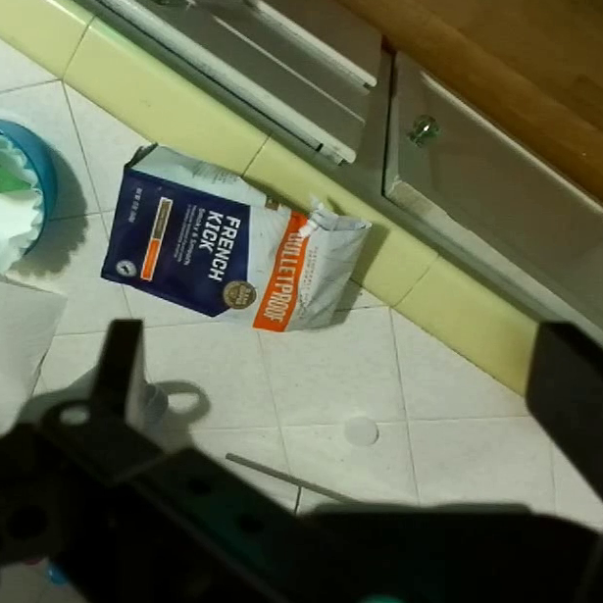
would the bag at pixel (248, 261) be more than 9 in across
no

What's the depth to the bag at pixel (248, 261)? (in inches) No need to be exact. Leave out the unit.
20

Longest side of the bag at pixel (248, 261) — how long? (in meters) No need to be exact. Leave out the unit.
0.17

